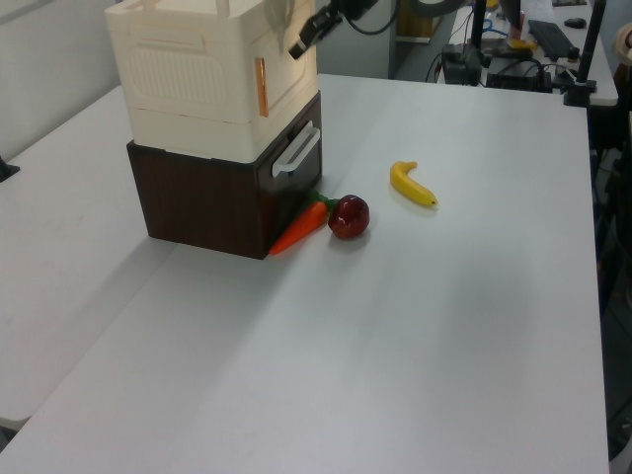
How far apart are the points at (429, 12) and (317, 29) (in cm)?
20.6
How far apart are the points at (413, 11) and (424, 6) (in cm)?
2.7
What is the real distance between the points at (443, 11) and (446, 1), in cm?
1.6
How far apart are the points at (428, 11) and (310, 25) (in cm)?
21.6
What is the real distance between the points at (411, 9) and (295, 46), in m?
0.257
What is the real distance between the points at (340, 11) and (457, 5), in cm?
21.8
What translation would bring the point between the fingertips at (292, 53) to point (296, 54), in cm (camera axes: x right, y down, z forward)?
0.8, 0.5, -1.2
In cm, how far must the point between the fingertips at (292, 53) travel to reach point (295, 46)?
2.3
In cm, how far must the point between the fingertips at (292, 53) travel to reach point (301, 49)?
2.4
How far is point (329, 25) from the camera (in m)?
1.023
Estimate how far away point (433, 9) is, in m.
0.854
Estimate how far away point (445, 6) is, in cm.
84.9
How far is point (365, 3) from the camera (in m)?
0.981
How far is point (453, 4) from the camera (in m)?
0.847
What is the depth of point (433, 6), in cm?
84.9
